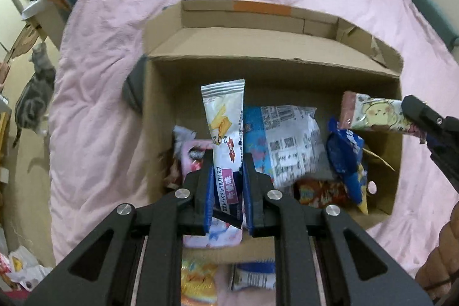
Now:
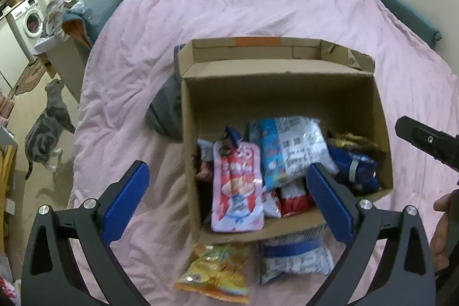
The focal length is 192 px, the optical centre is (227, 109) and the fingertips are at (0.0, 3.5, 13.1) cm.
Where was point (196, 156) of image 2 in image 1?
[167, 153]
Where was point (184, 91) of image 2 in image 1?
[150, 73]
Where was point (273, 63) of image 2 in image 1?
[279, 39]
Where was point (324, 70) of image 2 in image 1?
[342, 63]
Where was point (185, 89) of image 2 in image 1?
[152, 70]
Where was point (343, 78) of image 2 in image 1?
[365, 76]
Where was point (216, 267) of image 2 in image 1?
[183, 277]
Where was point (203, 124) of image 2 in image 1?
[184, 106]
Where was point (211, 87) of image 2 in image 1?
[191, 67]
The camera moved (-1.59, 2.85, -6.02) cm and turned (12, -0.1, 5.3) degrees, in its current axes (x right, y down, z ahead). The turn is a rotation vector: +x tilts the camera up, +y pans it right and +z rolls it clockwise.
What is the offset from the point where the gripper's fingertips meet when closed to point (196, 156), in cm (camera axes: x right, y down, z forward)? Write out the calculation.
Match in image 1: (167, 153)
Lens distortion: small
With the camera's turn undone = (167, 153) rotated by (-12, 0.1, -5.3) degrees = (169, 204)
Shift in y = 204 - 156 = 48 px
Pixels from centre = 204 - 109 = 95 px
Depth = (focal length * move down - pixels from centre * move ahead) / shift = (192 * 2.85 - 95 * (-6.02)) / 48 = (547.2 - (-571.9)) / 48 = 1119.1 / 48 = 23.3 cm
Right of the camera ~ -3.9 cm
Down from the camera ~ 5.9 cm
From the fingertips = (right, down, depth) - fingertips = (-3.9, 5.9, 23.3) - (0.0, 3.5, 13.1) = (-3.9, 2.4, 10.2) cm
Between the fingers? no
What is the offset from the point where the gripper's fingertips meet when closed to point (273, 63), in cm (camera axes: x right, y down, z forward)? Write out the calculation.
Match in image 1: (279, 39)
Lens distortion: too large to triangulate
Depth by eye ~ 28.0 cm
Right of the camera ~ 7.0 cm
Down from the camera ~ -6.9 cm
From the fingertips = (right, down, depth) - fingertips = (7.0, -6.9, 28.0) - (0.0, 3.5, 13.1) = (7.0, -10.4, 14.9) cm
Between the fingers? no
